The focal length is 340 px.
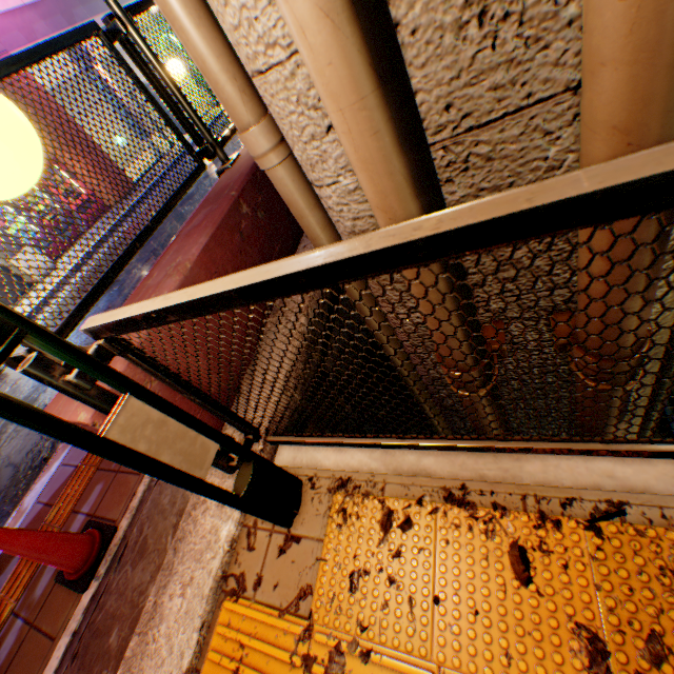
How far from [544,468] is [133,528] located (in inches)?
101

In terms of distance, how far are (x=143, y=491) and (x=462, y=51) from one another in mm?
3141

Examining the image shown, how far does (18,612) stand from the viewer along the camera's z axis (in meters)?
2.42

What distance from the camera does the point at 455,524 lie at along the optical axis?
4.38ft

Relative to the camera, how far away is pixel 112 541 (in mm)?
2400

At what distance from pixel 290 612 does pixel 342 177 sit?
1.80 meters

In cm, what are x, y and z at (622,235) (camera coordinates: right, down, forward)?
(52, -19, 61)

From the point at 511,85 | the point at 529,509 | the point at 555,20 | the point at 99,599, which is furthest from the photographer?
the point at 99,599

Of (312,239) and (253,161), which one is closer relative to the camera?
(312,239)

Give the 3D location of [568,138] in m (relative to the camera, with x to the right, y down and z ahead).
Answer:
(0.71, -0.61, 1.04)

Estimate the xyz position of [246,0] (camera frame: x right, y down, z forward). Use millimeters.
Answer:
(-250, -934, 936)

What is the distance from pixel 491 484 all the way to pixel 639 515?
454 mm

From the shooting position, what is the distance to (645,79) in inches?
24.6

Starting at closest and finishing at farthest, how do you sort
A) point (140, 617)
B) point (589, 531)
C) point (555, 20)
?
point (555, 20), point (589, 531), point (140, 617)

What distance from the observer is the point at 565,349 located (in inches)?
60.6

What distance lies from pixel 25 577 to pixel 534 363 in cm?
398

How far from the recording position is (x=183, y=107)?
2885mm

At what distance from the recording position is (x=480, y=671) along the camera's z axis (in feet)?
3.50

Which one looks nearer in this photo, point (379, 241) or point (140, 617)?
point (379, 241)

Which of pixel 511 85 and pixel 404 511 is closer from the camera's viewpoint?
pixel 511 85

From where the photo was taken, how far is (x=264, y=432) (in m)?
2.04

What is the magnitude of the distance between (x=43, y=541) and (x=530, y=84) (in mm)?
3401

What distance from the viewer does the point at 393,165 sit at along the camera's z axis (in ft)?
2.77
